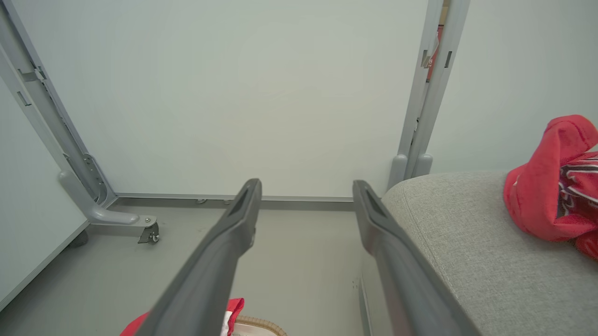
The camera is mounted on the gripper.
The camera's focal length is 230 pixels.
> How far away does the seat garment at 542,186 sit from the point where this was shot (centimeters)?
22.8 cm
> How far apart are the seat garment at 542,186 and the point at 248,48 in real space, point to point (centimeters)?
55.4 cm
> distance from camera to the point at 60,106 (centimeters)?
59.8 cm
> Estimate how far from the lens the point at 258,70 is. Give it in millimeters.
539 mm
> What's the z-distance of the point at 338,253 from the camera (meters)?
0.661 m
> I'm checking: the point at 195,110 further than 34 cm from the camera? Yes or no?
yes
